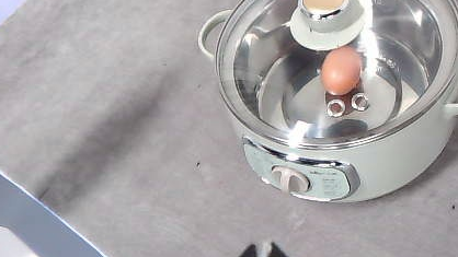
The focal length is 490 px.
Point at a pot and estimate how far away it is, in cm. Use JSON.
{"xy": [375, 158], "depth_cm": 44.5}
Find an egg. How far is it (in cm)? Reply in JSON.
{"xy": [341, 71], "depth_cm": 52.3}
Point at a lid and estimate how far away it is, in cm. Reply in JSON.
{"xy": [397, 22], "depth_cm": 52.4}
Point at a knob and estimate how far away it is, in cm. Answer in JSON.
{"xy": [325, 7], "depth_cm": 43.1}
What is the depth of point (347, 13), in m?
0.44
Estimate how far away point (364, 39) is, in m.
0.56
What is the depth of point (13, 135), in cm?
71.0
